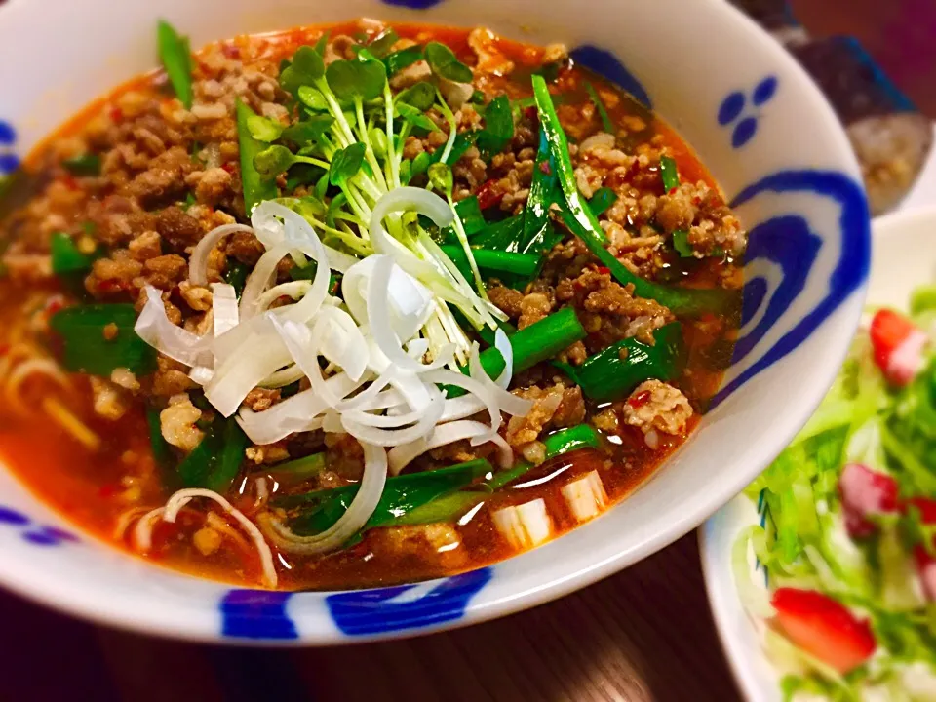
Input: distance the red tomato piece at (x=824, y=628) and the green vegetable piece at (x=593, y=227)
Give it in mm.
Output: roughly 108 mm
Input: Estimate the camera's range to the red tomato piece at (x=824, y=628). Give it in mm.
Output: roughly 233 mm
Input: What is the depth value of the spot at pixel (x=704, y=381)? Give it in mm.
Output: roughly 231 mm
Input: If I'm looking through this camera, how far away is the green vegetable piece at (x=593, y=227)? Give it in mm.
Output: roughly 241 mm
